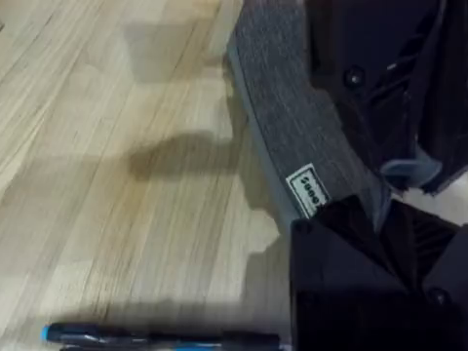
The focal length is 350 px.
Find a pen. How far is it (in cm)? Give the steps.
Position in the image: (159, 336)
Endpoints: (41, 336), (279, 336)
Span in pixels = 279 - 41 = 238 px
Actual span ≈ 12.8 cm
Depth = focal length * actual span / span in pixels = 350 * 12.8 / 238 = 18.8 cm
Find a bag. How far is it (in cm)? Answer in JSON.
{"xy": [286, 127], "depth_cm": 22.4}
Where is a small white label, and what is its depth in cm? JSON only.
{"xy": [308, 192], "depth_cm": 21.3}
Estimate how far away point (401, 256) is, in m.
0.147
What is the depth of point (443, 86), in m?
0.133
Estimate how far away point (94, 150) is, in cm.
24.6
